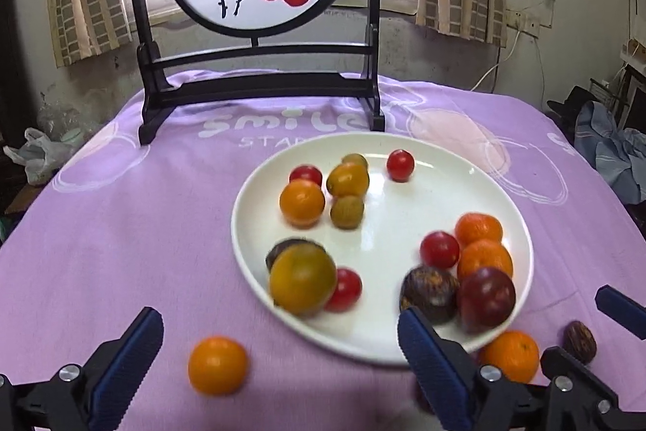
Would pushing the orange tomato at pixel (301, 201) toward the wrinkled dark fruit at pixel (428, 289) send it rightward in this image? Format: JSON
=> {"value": "yes"}
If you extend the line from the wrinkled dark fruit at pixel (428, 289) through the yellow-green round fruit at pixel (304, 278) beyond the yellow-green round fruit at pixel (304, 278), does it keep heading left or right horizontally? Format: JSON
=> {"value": "left"}
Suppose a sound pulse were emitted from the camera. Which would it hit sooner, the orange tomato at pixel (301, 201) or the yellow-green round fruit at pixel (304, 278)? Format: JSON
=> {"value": "the yellow-green round fruit"}
